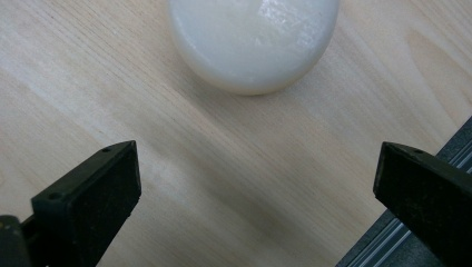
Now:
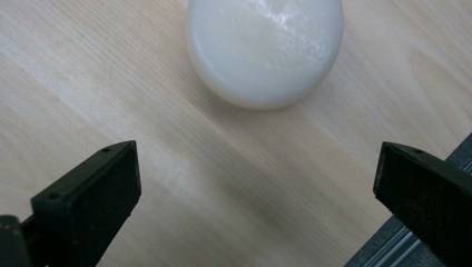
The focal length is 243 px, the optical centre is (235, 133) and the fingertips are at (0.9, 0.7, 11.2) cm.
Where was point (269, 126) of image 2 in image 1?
[260, 113]
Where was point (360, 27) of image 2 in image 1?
[355, 6]
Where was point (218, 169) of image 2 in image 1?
[207, 162]
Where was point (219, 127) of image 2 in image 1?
[207, 115]
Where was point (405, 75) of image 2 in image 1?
[403, 57]
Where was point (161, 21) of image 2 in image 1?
[141, 1]
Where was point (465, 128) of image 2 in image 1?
[464, 112]
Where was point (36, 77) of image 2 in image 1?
out of view
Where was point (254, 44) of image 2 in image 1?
[241, 19]
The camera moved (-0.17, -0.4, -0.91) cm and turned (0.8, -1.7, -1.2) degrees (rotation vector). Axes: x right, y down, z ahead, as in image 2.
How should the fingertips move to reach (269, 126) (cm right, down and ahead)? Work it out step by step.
Same point in image 1: (260, 113)
Lens distortion: small
With the camera's turn undone = (260, 113) rotated by (-0.8, 1.7, 1.2) degrees = (268, 117)
Parallax in y = 117 - 126 = -9 px, too small to triangulate
Estimated depth ≈ 13.2 cm
Right of the camera = (x - centre x) * depth / focal length = (269 - 235) * 13.2 / 243 = 1.8 cm
Down from the camera = (y - centre y) * depth / focal length = (126 - 133) * 13.2 / 243 = -0.4 cm
Offset = (right, down, depth) - fingertips = (1.8, -0.4, 13.2) - (0.9, 0.7, 11.2) = (0.9, -1.1, 2.0) cm
Would closing now pinch that exact spot? no
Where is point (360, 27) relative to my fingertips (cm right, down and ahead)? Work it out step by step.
Same point in image 1: (355, 6)
Lens distortion: small
With the camera's turn undone = (355, 6) rotated by (-0.8, 1.7, 1.2) degrees = (366, 11)
Parallax in y = 11 - 27 = -16 px
Pixels from centre = 11 - 133 = -122 px
Depth = (focal length * move down - pixels from centre * move ahead) / parallax = (243 * (-0.4) - (-122) * (-0.91)) / (-16) = (-97.2 - 111.02) / (-16) = -208.22 / (-16) = 13.0 cm
Right of the camera = (x - centre x) * depth / focal length = (360 - 235) * 13.0 / 243 = 6.7 cm
Down from the camera = (y - centre y) * depth / focal length = (27 - 133) * 13.0 / 243 = -5.7 cm
Offset = (right, down, depth) - fingertips = (6.7, -5.7, 13.0) - (0.9, 0.7, 11.2) = (5.8, -6.4, 1.8) cm
Would closing now pinch that exact spot? no
